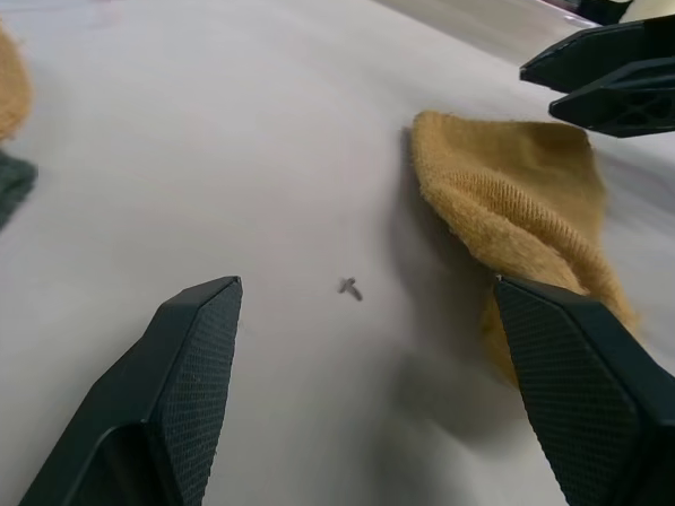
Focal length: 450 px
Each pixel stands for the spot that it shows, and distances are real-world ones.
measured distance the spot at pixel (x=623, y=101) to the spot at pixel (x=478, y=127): 2 inches
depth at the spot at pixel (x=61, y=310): 4 inches
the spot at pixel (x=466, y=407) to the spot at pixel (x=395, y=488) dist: 1 inch
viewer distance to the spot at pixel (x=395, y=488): 4 inches
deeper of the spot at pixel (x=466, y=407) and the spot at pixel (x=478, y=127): the spot at pixel (x=478, y=127)
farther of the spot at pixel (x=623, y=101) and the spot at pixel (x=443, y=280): the spot at pixel (x=623, y=101)
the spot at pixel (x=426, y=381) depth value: 4 inches
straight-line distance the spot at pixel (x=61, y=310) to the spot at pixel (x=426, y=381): 3 inches
